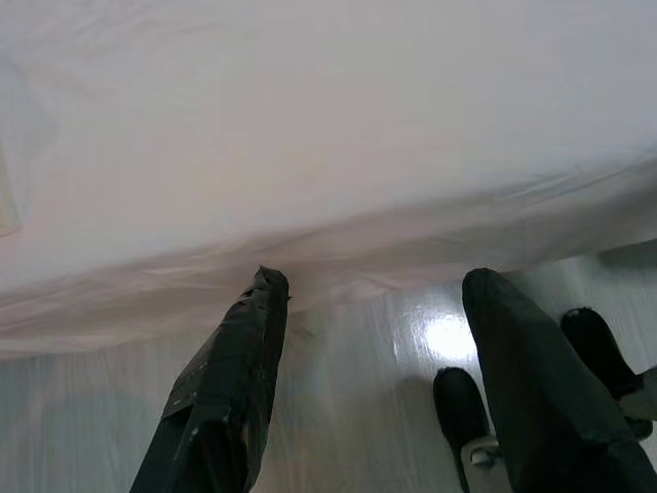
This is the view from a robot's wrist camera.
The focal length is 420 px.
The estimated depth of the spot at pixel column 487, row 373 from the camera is 0.090 meters.
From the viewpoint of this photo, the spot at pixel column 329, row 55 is 0.239 meters away.
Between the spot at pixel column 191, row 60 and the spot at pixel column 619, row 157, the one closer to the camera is the spot at pixel column 619, row 157.
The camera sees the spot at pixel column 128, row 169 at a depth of 0.246 meters.
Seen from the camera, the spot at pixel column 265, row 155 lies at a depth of 0.235 meters.
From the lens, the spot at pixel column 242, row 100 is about 0.243 meters away.
